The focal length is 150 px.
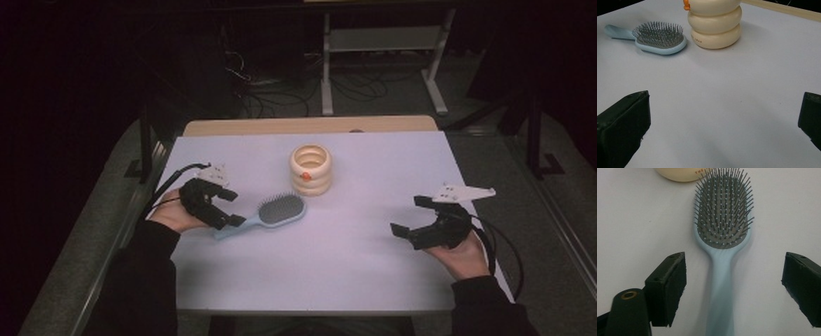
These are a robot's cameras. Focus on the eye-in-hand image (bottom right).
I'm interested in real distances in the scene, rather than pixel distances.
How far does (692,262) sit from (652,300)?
0.415ft

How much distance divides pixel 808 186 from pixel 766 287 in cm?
17.2

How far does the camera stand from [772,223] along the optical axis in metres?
0.207

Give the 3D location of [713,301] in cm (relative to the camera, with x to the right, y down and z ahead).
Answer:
(0.5, 5.2, 16.3)

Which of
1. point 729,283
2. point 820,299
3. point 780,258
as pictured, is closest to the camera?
point 820,299

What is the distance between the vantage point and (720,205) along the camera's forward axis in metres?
0.190

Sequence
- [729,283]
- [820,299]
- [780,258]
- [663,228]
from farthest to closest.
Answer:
[663,228]
[780,258]
[729,283]
[820,299]

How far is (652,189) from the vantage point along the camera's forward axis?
23.9 centimetres

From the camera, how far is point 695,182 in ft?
0.781

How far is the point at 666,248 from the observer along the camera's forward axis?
8.10 inches

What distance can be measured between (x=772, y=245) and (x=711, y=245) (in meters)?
0.082

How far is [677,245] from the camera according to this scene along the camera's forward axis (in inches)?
8.11

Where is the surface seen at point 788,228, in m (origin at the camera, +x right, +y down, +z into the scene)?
(0.109, -0.033, 0.203)

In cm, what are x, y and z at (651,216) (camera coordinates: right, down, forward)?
(-8.0, -4.9, 22.3)

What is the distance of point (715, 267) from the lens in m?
0.178

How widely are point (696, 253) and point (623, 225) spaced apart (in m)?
0.110

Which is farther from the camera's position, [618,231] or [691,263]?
[618,231]

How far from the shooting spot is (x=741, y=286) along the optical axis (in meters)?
0.182

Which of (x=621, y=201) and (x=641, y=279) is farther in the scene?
(x=621, y=201)

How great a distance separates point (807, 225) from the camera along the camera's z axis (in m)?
0.202

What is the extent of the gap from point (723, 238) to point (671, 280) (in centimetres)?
11.6

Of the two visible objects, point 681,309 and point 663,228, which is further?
point 663,228

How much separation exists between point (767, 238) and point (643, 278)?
6.54 inches
